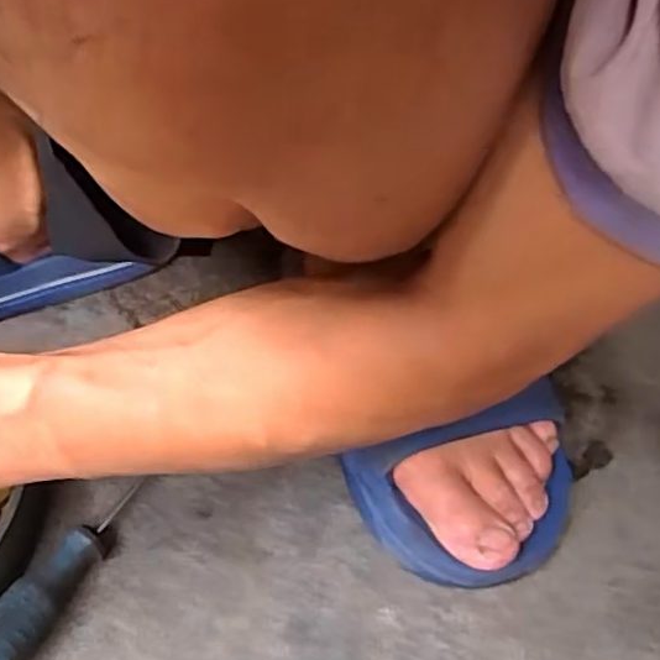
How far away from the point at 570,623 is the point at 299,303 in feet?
0.702

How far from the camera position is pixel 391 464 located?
1.185ft

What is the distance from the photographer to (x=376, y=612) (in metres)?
0.346

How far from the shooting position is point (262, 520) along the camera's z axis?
37.3 centimetres

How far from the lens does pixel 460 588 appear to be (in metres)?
0.358

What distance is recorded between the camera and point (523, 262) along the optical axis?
0.241 metres

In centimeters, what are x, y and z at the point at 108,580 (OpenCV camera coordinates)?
(-11.3, 12.8, 33.7)

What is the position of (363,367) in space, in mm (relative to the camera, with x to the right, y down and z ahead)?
(11, 17, 271)

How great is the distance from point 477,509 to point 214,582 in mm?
135

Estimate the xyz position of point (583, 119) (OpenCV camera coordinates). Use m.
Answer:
(0.057, -0.046, 0.188)

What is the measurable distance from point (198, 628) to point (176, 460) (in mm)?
106

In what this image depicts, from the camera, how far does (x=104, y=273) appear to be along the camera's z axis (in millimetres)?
492

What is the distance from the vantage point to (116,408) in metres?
0.271

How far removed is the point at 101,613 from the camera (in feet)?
1.066

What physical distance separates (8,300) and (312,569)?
0.270m

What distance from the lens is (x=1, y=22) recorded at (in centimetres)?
9.2
